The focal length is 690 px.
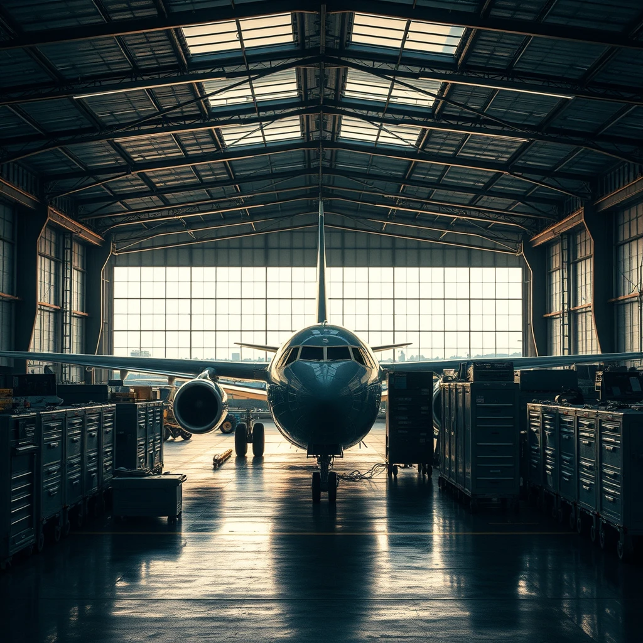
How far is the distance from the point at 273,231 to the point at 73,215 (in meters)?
13.7

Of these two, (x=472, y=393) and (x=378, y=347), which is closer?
(x=472, y=393)

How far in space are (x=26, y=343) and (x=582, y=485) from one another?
30.8m

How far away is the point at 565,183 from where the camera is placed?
3791 cm

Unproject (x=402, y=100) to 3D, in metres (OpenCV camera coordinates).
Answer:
(3.59, -9.81, 30.50)

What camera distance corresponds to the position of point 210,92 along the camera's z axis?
29.2m

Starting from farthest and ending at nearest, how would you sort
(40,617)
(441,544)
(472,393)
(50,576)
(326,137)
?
(326,137) → (472,393) → (441,544) → (50,576) → (40,617)

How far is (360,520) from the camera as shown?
1322 cm

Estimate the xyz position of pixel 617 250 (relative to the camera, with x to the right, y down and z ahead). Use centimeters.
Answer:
(1578, -380, 3656)

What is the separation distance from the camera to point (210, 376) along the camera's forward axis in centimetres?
2172

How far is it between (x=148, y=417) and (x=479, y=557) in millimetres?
9993

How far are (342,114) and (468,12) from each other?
994 cm

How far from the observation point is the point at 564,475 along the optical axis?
12672 mm

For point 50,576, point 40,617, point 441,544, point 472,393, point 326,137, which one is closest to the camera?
point 40,617

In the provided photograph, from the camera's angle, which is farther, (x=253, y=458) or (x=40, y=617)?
(x=253, y=458)

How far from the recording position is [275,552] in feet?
34.7

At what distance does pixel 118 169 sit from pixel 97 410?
24430 millimetres

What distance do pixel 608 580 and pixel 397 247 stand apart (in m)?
42.0

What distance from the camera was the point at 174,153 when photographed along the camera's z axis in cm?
3525

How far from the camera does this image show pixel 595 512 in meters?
10.9

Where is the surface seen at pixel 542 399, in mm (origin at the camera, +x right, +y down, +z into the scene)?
(5212, 1841, 16156)

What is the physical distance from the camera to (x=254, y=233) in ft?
159

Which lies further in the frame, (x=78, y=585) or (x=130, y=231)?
(x=130, y=231)
